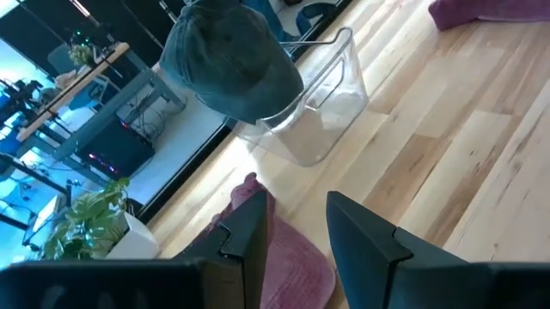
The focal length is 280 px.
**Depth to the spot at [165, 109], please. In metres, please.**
3.333 m.

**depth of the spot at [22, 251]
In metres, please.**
2.775 m.

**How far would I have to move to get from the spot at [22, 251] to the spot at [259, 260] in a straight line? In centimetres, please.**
382.7 cm.

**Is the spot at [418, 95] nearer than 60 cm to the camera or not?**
Yes.

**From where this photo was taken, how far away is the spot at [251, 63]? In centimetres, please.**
39.7 cm.

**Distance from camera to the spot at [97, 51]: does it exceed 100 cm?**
Yes.

